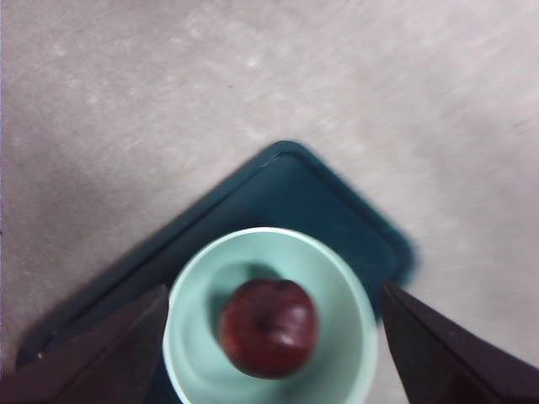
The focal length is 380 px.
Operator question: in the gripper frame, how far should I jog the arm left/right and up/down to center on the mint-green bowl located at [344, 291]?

4.5 centimetres right / 7.3 centimetres down

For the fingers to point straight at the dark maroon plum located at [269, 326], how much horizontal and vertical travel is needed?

0.5 centimetres left / 7.8 centimetres down

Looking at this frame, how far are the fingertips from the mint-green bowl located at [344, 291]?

around 14.0 centimetres

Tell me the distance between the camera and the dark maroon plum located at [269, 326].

around 22.7 centimetres

